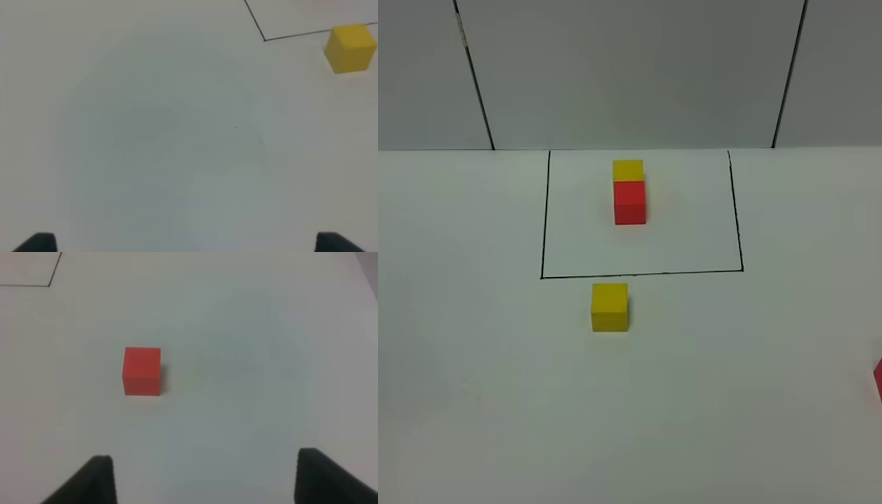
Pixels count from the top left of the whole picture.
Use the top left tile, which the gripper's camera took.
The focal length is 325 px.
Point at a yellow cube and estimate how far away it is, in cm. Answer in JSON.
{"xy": [351, 48], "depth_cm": 33.3}
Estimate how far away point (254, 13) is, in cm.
41.9
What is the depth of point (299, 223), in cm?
26.6
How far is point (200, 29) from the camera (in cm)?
40.7
